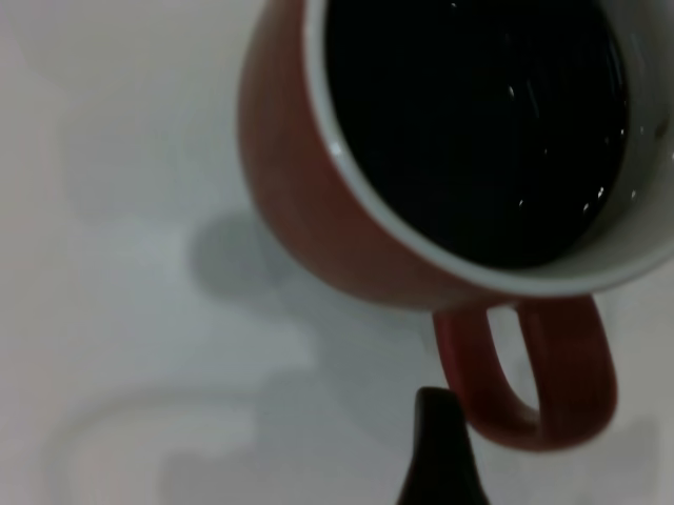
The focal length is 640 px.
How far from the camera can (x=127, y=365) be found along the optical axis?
0.18 m

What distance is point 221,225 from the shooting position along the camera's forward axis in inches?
7.47

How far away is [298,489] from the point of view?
0.20 metres

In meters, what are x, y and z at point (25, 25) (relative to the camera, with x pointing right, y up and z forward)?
(-0.084, 0.064, 0.177)

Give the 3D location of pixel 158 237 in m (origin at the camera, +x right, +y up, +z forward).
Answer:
(-0.050, 0.006, 0.186)

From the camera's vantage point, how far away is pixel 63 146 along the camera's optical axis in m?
0.18

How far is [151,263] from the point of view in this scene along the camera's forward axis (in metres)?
0.18

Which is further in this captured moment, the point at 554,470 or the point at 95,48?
the point at 554,470

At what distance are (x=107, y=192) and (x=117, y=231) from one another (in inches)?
0.46

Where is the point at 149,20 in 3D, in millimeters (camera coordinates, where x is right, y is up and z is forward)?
(-52, 68, 185)

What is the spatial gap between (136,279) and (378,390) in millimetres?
81

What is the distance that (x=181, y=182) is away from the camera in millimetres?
187

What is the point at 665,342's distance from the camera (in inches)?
8.84

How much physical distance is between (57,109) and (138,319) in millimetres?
63

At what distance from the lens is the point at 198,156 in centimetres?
18.8

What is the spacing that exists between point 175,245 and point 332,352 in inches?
2.26

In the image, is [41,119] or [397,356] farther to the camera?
[397,356]

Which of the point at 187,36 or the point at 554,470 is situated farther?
the point at 554,470

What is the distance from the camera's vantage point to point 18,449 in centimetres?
17.8

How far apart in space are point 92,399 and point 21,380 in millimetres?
19
